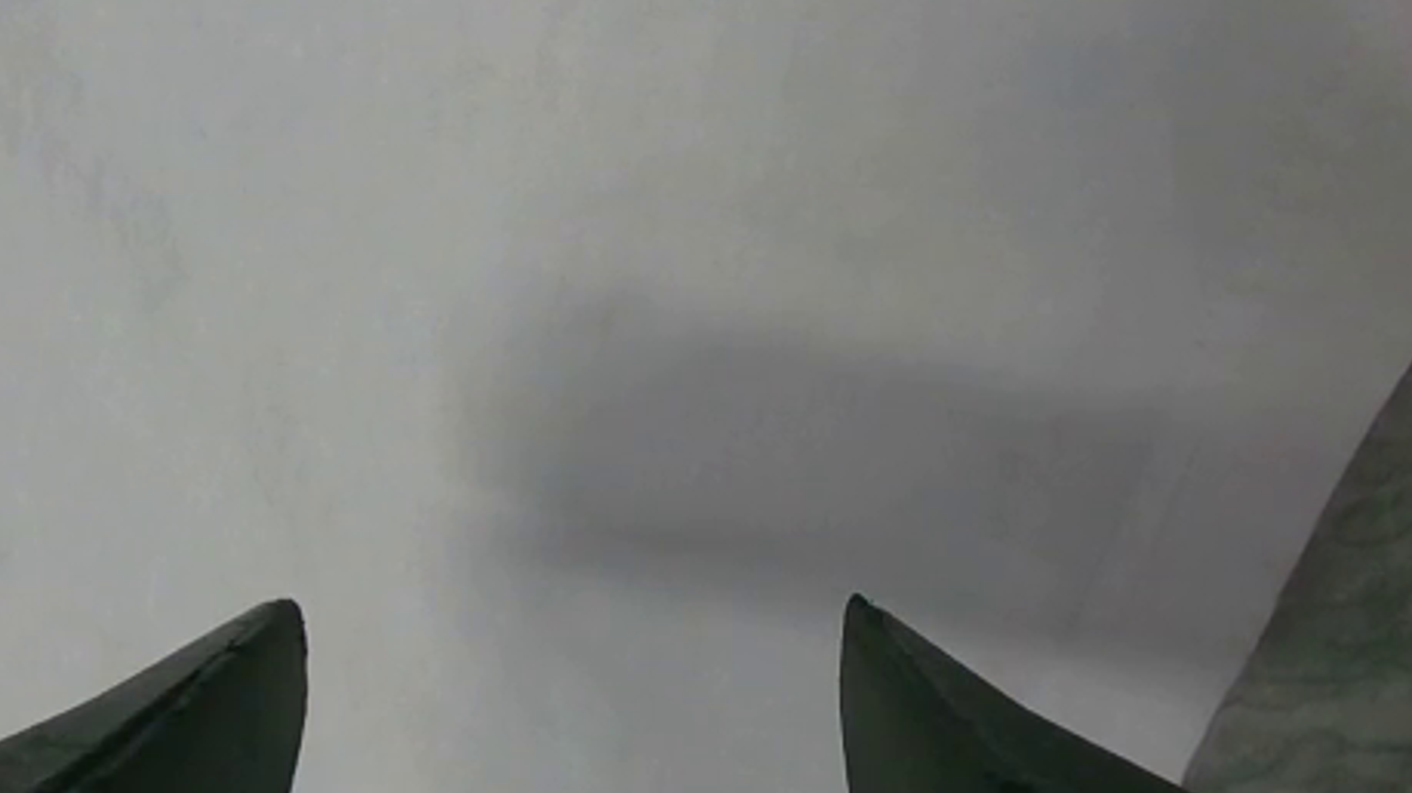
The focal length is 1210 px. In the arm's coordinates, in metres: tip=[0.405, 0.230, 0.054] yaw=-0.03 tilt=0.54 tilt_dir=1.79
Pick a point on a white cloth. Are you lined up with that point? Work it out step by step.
White cloth: pixel (561, 219)
Going straight down, the gripper lands at: (612, 519)
Offset right in the picture ~ -0.007 m
Offset up in the picture ~ 0.045 m
Picture right, in the arm's axes = (cos(yaw), sin(yaw)) = (cos(-0.03), sin(-0.03)) = (1.000, -0.030)
Picture up, in the arm's axes = (-sin(yaw), cos(yaw)) = (0.030, 1.000)
Move = offset right * picture right + offset up * picture up = -0.007 * (1.000, -0.030) + 0.045 * (0.030, 1.000) = (-0.006, 0.045) m
Goal = tip + move = (0.405, 0.230) + (-0.006, 0.045) = (0.399, 0.275) m
Length of the move = sqrt((-0.006)**2 + 0.045**2) = 0.045 m
Lined up (within 0.02 m)? 0.045 >= 0.02, so no
